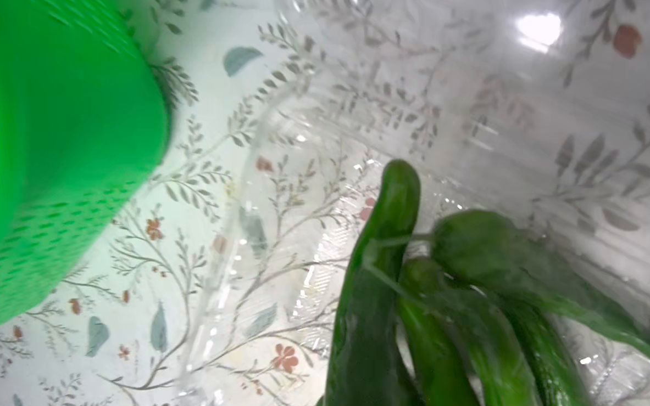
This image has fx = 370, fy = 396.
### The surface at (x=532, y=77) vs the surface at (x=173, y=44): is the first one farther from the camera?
no

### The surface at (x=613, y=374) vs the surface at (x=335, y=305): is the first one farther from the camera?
no

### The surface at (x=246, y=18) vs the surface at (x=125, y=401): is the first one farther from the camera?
no

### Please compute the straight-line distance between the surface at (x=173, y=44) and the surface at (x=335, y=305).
15.3 cm

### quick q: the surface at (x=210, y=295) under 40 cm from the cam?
yes

